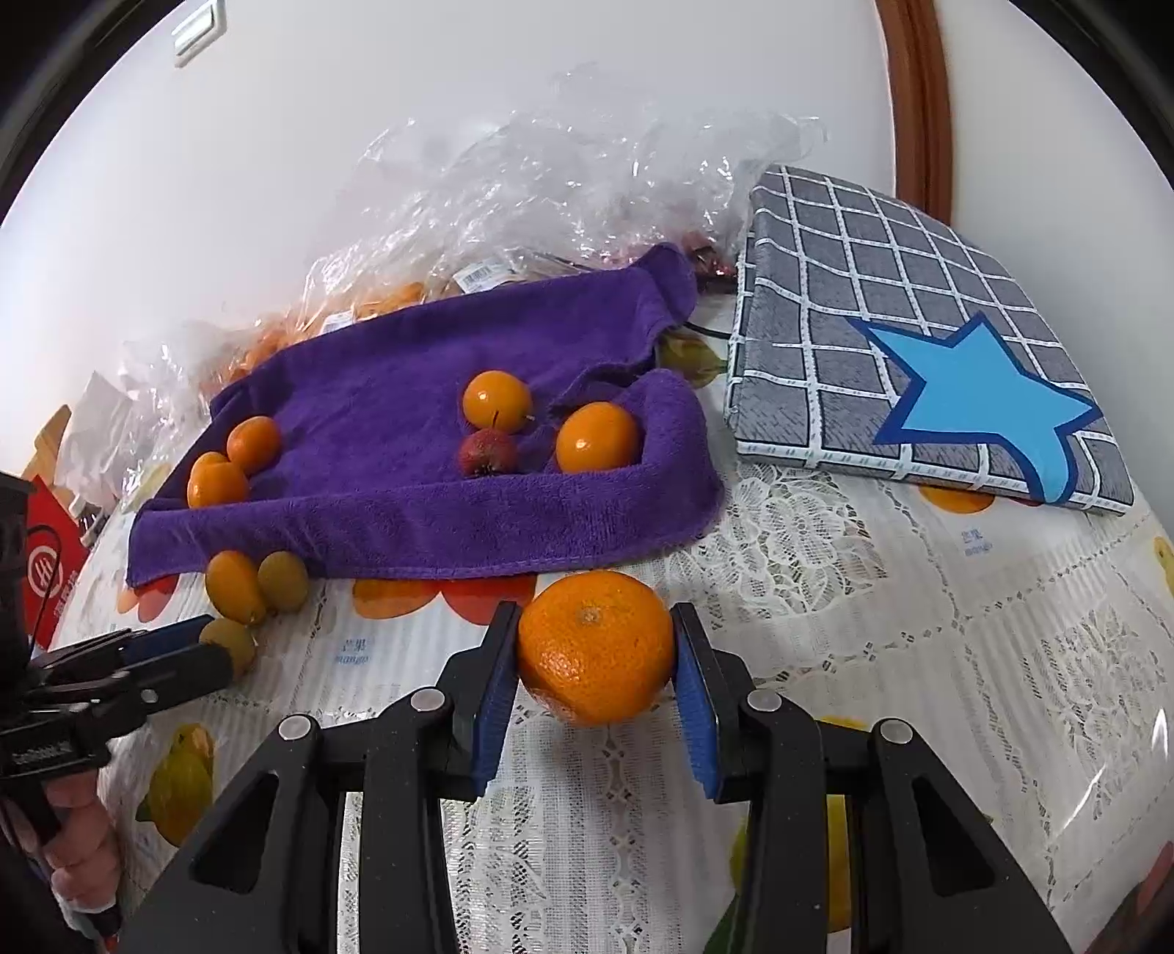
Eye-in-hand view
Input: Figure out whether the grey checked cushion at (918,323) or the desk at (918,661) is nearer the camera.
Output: In this photo, of the desk at (918,661) and the grey checked cushion at (918,323), the one closer to the camera is the desk.
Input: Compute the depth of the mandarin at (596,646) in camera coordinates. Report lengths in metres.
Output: The depth of the mandarin at (596,646) is 0.096m.
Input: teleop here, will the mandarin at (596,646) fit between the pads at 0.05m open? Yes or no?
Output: yes
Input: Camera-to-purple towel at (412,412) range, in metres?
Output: The camera is separated from the purple towel at (412,412) by 0.251m.
